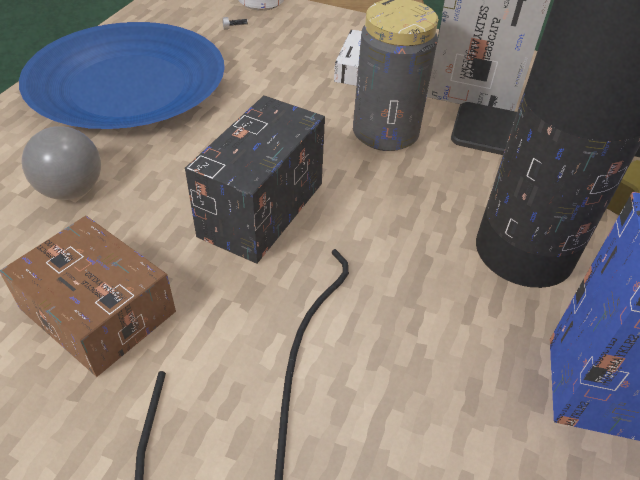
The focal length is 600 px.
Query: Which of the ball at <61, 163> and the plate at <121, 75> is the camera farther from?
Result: the plate
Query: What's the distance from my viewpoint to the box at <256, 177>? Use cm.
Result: 46.8 cm
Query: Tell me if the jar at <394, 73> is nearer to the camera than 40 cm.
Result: no
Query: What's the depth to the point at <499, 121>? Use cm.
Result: 65.8 cm
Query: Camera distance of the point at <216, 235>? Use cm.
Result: 51.5 cm
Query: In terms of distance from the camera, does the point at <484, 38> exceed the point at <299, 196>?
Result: yes
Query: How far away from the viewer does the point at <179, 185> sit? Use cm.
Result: 58.0 cm
